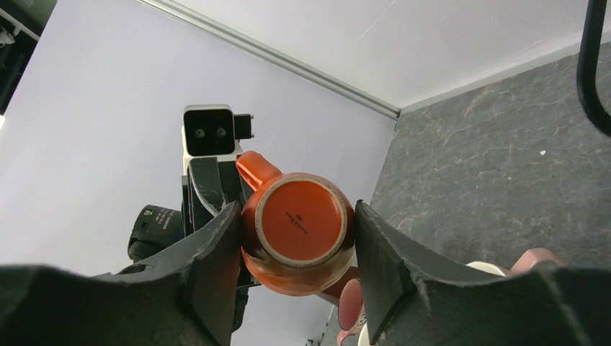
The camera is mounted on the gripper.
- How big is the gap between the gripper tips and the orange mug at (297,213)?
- 21 mm
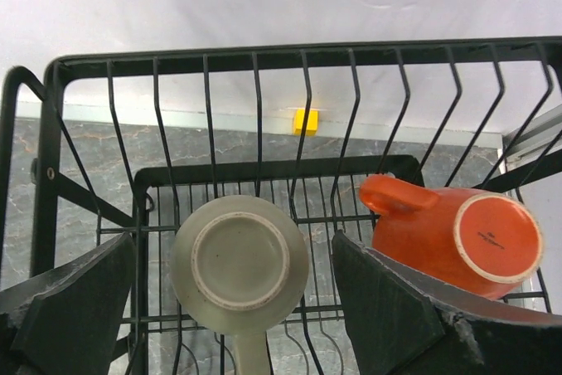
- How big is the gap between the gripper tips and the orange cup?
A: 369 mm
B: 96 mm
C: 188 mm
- B
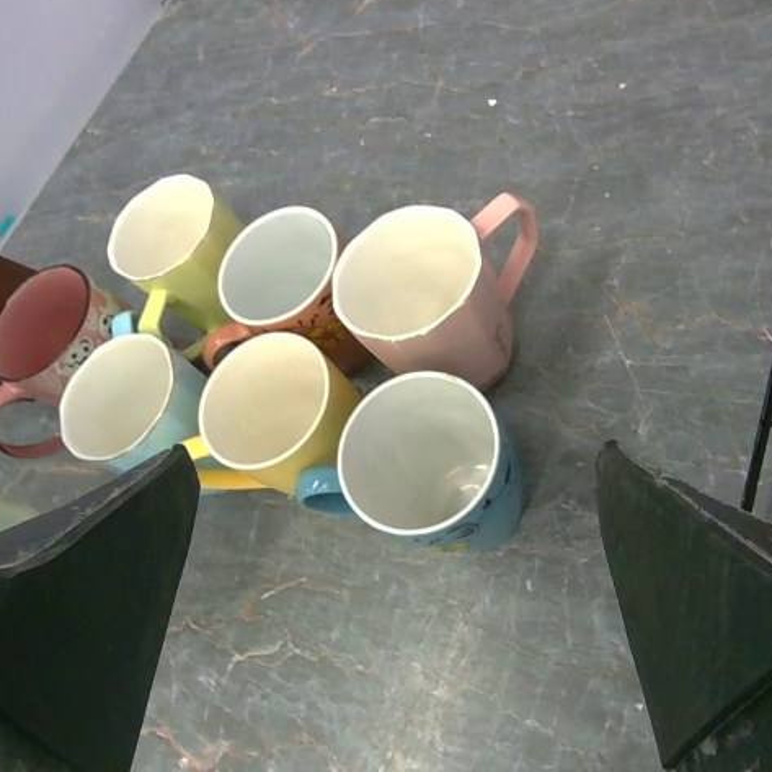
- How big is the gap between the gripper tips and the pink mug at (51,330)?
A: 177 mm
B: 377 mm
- B
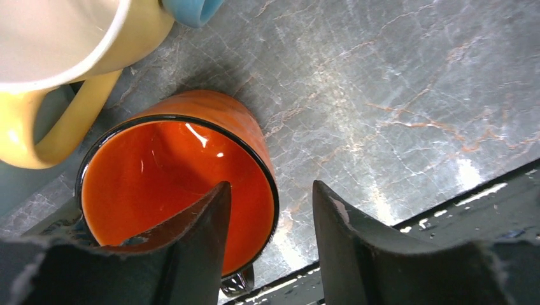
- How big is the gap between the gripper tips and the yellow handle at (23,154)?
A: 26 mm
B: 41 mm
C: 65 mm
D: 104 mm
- D
